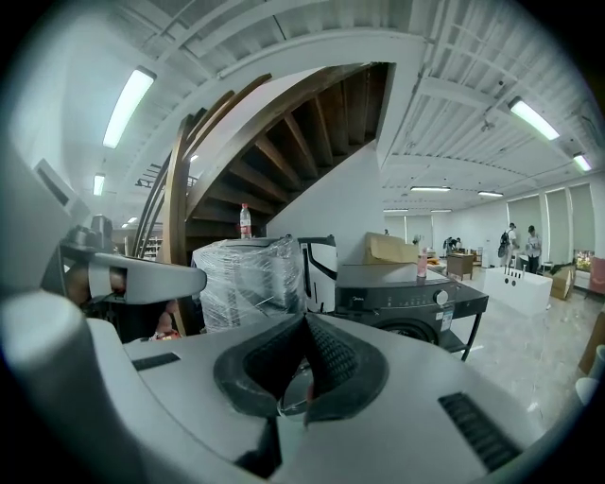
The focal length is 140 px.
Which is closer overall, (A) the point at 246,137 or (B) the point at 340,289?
(B) the point at 340,289

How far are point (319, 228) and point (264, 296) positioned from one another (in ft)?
4.760

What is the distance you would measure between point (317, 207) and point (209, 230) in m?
1.419

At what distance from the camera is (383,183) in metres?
3.569

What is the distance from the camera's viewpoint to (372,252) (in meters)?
1.277

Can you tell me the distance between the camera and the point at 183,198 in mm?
993

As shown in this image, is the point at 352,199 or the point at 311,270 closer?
the point at 311,270

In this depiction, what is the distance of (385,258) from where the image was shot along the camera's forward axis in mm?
1223

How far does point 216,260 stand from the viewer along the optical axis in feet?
2.464

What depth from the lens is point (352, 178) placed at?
188.1 centimetres

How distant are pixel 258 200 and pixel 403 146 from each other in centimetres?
256.9

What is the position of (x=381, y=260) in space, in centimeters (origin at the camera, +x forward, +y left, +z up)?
(122.8, -70.5, -15.5)

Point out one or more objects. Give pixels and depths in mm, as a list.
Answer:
- machine (406,304): 517 mm

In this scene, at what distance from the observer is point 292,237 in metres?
0.931

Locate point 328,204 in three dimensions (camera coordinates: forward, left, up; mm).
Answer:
(1971, -330, 553)

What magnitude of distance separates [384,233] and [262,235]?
1833 millimetres

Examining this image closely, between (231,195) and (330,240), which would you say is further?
(330,240)

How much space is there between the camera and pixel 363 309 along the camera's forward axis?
0.580m
